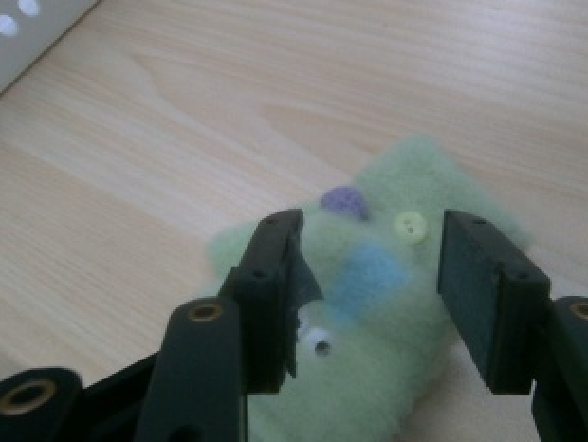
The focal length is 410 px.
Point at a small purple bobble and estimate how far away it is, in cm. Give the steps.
Pixel: (344, 200)
Edges: (324, 195), (366, 206)
Size in pixels = sqrt((366 - 324)^2 + (206 - 195)^2) = 43 px
Actual size ≈ 1.6 cm
Depth = focal length * actual size / size in pixels = 410 * 1.6 / 43 = 15.3 cm
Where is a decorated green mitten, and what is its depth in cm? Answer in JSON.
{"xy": [374, 334], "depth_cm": 12.4}
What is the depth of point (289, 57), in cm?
19.4
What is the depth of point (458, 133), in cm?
16.3
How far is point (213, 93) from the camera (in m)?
0.192
